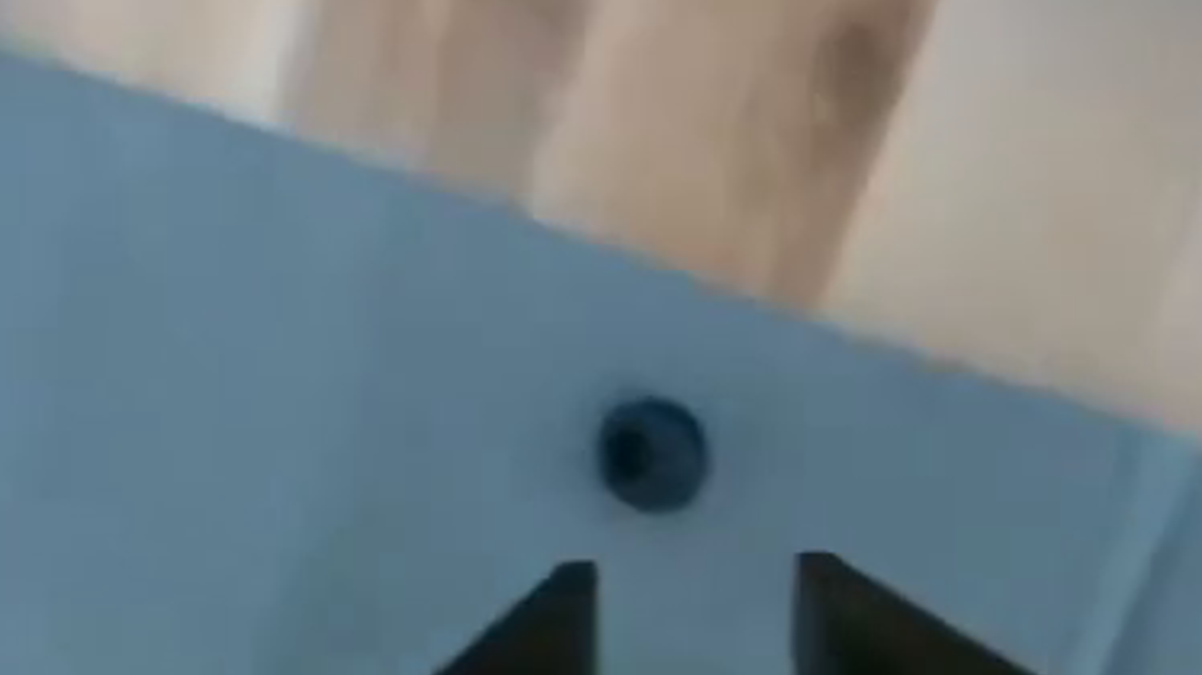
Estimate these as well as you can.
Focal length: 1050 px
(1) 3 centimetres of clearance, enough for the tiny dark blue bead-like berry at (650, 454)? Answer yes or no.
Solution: yes
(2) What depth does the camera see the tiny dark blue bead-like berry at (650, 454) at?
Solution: Close to 5.7 inches.
